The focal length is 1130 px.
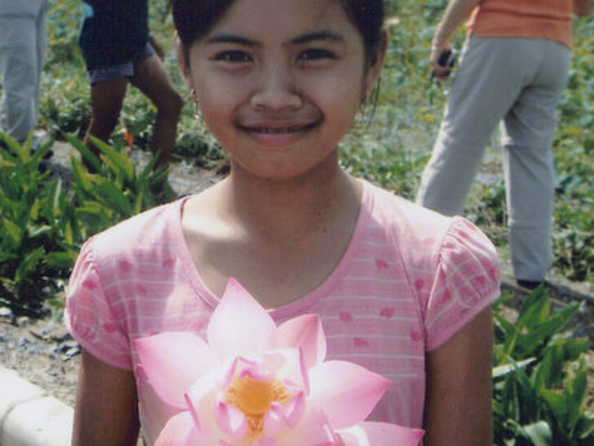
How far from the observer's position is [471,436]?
1.45 meters

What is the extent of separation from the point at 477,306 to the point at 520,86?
3.32m

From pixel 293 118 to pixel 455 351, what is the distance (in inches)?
14.3

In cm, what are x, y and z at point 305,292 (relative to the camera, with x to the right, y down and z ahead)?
(1, 9, 146)

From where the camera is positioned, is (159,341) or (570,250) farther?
(570,250)

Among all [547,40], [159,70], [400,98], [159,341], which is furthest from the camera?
[400,98]

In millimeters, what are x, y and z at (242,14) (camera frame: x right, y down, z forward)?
(-68, -262, 1426)

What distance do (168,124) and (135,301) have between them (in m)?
4.45

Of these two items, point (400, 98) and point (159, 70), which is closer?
point (159, 70)

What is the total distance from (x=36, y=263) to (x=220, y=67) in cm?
320

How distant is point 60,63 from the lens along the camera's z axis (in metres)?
9.96

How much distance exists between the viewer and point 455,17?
4681 millimetres

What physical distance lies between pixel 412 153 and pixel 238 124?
5443 mm

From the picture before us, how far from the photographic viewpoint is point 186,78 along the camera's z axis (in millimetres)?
1569

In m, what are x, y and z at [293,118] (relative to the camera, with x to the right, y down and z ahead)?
(0.00, -0.13, 1.41)

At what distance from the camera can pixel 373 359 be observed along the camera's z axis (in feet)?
4.68

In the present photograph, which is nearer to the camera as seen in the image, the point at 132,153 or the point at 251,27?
the point at 251,27

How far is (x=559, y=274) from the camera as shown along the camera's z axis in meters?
5.13

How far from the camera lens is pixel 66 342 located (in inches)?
165

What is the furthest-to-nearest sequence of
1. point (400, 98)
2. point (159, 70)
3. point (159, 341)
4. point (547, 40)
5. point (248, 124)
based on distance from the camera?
point (400, 98) → point (159, 70) → point (547, 40) → point (248, 124) → point (159, 341)

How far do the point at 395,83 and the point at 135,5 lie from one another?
3.95 meters

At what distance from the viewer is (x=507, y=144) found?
4.87 m

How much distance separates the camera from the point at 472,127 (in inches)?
184
